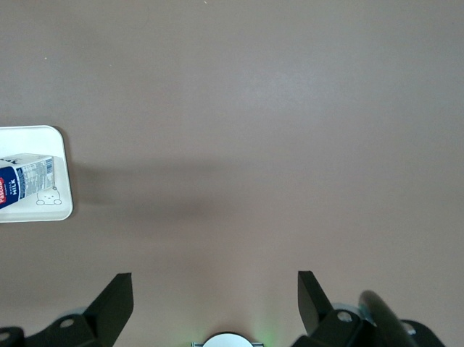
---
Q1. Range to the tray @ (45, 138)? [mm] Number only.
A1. 614

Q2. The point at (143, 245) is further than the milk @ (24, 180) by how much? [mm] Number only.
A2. 128

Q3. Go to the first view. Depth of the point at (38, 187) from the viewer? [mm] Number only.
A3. 582

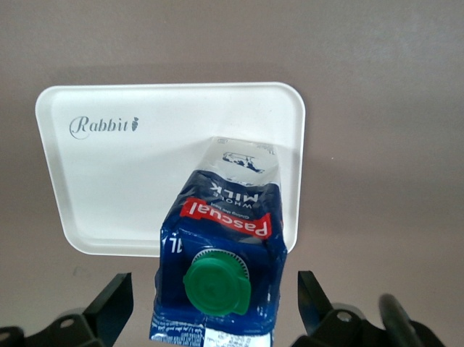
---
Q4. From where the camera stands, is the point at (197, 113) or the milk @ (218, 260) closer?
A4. milk @ (218, 260)

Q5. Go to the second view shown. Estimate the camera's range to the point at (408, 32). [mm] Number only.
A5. 276

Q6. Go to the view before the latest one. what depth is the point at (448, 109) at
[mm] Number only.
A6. 602

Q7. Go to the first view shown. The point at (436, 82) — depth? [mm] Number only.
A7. 591

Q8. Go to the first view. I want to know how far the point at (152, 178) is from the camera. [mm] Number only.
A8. 637

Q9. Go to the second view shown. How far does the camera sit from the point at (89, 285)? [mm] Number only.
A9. 404

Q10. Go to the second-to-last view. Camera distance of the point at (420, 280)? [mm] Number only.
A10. 680

